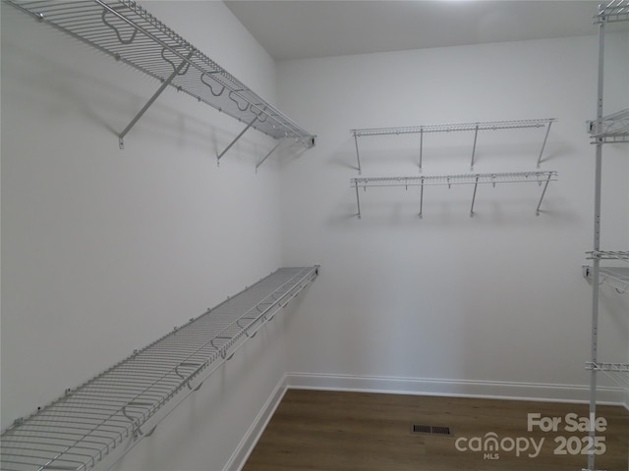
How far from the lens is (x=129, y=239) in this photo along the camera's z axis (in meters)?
1.34

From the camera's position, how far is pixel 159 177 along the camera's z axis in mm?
1521

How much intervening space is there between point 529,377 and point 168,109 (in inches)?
116

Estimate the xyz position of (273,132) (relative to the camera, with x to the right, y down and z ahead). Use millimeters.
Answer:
(-290, -730, 2756)

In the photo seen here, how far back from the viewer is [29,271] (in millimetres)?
958

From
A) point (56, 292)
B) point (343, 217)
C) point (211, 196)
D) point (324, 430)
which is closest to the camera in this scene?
point (56, 292)

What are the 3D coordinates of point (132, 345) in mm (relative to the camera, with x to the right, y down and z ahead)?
(-631, 383, 1342)

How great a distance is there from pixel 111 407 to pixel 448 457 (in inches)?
77.1

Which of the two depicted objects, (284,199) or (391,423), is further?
(284,199)

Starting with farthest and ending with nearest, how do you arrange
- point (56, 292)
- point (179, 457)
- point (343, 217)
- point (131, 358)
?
point (343, 217) > point (179, 457) > point (131, 358) > point (56, 292)

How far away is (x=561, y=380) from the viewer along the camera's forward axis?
279 cm

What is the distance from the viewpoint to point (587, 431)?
95.3 inches

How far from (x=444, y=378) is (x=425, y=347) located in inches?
10.6

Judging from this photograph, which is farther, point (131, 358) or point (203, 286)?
point (203, 286)

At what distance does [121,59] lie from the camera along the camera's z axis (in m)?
1.26

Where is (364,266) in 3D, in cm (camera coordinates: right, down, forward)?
(39, 24, 302)

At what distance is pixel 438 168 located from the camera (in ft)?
9.38

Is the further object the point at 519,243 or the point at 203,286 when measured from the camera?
the point at 519,243

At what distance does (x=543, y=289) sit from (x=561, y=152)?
98 centimetres

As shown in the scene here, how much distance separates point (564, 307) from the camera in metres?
2.77

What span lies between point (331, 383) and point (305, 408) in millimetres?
370

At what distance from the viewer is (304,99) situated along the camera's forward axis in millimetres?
3027

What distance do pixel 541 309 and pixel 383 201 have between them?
1.37 meters
